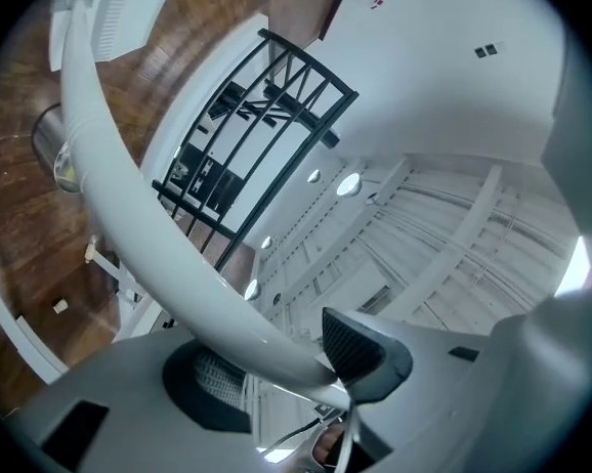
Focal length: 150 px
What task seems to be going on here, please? No clear task can be made out, as the view mostly shows a room, its ceiling and parts of the equipment.
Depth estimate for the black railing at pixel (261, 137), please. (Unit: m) ~4.98 meters
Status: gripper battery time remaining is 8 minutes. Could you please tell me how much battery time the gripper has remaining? The gripper has 8 minutes of battery time remaining.
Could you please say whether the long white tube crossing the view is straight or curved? Curved
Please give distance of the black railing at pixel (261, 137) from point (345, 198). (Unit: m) ~3.71 meters
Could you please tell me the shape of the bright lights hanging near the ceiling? Round
